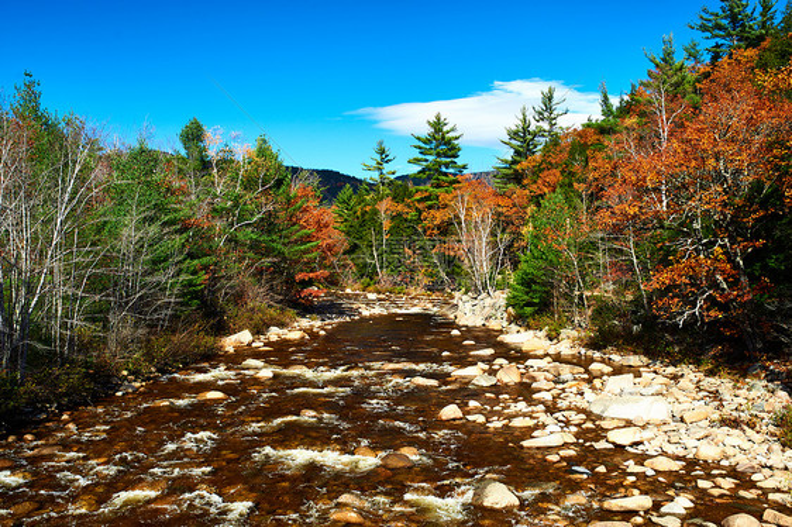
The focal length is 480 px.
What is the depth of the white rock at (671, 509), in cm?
531.4
